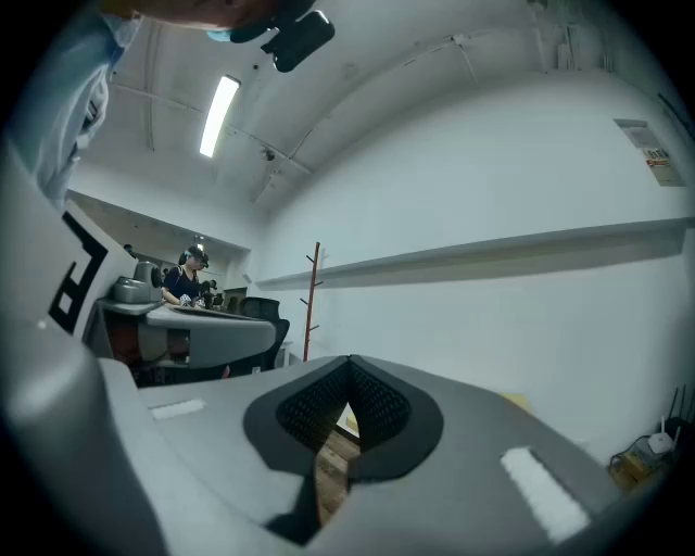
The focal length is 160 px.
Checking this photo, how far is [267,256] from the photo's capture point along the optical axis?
8.674 feet

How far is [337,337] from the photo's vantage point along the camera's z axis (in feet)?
4.409

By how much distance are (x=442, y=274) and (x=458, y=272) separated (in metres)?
0.095

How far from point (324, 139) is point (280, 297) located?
7.138ft

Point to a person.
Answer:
[193,273]

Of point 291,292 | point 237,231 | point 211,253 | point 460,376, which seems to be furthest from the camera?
point 211,253

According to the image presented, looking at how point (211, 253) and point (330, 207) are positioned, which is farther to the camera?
point (211, 253)

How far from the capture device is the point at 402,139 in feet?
3.733

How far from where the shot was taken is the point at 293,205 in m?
2.369

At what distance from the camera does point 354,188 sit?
4.628 feet

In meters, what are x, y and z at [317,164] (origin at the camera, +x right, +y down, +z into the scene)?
(-0.459, -1.605, 2.075)

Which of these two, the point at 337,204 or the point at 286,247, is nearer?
the point at 337,204

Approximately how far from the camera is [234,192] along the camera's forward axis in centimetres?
281.0

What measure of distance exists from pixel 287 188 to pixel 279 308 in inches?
81.50

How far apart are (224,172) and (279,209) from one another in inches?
52.06

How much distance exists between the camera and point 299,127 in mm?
1620

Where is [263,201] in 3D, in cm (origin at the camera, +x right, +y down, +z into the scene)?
(-177.7, -153.6, 298.7)

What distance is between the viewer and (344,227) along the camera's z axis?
1.363 meters
